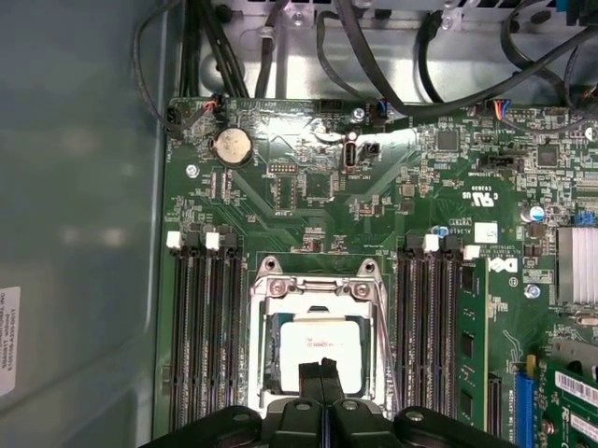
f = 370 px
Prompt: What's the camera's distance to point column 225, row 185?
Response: 21.2 cm

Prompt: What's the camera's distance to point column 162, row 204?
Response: 21.4 cm

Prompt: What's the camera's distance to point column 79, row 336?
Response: 13.9 cm

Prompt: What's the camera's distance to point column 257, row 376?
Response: 20.4 cm

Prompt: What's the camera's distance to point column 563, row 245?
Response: 20.5 cm

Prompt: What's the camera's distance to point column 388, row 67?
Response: 22.9 cm

